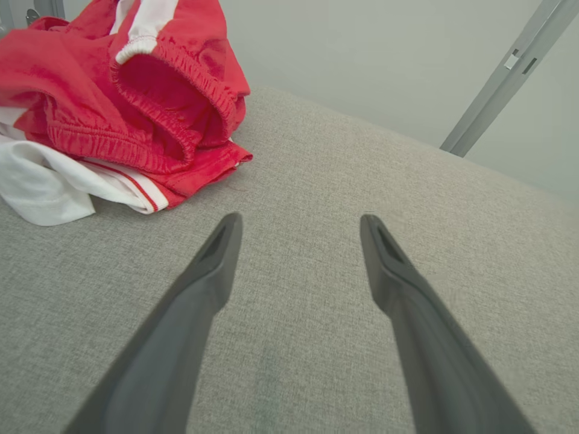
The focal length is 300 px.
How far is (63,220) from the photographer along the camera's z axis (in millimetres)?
180

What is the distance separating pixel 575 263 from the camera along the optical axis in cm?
29.7

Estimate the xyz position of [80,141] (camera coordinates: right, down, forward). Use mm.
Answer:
(-120, -43, 164)

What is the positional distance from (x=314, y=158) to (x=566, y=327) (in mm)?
259

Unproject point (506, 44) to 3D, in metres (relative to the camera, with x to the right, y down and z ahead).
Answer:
(0.433, -0.345, 0.551)

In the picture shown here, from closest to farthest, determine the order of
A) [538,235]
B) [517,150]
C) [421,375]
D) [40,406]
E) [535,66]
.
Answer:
[421,375], [40,406], [538,235], [535,66], [517,150]

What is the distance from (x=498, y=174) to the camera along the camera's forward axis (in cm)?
41.2

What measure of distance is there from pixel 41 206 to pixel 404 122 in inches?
27.93

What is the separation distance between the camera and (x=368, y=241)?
9.4 centimetres

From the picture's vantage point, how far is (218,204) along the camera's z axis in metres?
0.222

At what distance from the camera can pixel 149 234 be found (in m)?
0.191

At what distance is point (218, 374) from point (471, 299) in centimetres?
19.3

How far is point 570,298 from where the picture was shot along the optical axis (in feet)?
0.837

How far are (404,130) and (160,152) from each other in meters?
0.641

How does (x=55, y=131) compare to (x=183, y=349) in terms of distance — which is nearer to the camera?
(x=183, y=349)

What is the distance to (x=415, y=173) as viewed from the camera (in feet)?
1.090

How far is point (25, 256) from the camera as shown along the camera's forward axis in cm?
16.3

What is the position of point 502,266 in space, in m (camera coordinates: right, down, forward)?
(0.191, 0.045, 0.258)

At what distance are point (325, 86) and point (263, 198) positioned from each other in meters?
0.525

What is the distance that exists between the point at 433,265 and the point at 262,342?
15.3 centimetres

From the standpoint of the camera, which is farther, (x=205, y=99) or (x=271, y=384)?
(x=205, y=99)

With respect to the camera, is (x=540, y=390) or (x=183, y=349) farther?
(x=540, y=390)

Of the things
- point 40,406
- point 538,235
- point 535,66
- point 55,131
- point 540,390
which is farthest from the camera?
point 535,66
